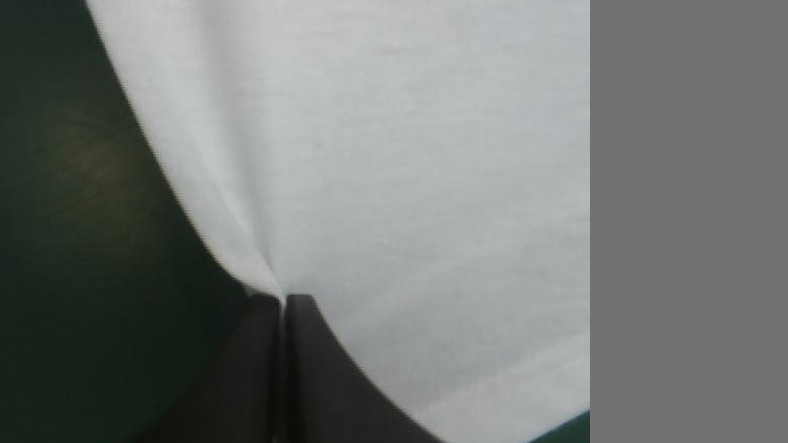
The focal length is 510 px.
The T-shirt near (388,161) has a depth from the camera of 14.3 cm.
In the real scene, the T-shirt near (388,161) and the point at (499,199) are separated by 3.6 cm, point to point.
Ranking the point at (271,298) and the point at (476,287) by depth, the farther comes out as the point at (476,287).
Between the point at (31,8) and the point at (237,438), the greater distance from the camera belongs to the point at (31,8).
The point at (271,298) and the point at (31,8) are 10.2 cm apart.
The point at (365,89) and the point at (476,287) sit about 6.6 cm from each other.
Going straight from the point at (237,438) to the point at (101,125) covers 10.7 cm.
